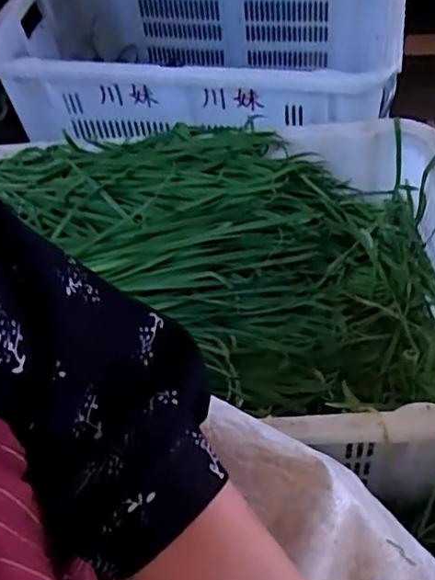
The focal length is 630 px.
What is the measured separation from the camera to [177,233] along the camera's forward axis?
778 millimetres

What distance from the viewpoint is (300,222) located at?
815mm

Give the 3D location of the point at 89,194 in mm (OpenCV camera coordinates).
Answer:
(-157, -116, 823)

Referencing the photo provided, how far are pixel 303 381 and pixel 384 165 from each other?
38.1 centimetres

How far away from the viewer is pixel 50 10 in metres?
1.261

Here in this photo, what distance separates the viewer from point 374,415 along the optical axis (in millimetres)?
563

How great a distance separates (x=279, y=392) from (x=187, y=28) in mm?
992

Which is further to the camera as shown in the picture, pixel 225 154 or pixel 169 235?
pixel 225 154

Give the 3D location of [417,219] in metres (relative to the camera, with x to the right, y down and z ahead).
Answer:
(0.283, -0.099, 0.889)

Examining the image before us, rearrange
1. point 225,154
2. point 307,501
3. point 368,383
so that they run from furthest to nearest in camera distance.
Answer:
point 225,154 > point 368,383 > point 307,501

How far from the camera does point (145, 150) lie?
86.2 cm

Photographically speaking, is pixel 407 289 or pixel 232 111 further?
pixel 232 111

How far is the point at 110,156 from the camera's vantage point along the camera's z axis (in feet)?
2.814

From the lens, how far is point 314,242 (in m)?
0.816

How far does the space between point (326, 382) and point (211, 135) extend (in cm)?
37.5

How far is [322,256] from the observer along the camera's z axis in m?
0.819

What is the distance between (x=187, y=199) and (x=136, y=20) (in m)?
0.770

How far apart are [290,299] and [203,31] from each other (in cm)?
84.9

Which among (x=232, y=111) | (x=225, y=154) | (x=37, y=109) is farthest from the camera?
(x=37, y=109)

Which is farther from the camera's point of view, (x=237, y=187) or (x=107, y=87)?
(x=107, y=87)

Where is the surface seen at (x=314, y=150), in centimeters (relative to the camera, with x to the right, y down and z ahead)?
(13.5, -18.8, 88.2)

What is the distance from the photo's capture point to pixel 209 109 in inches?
40.81

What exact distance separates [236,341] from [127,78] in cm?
53.6
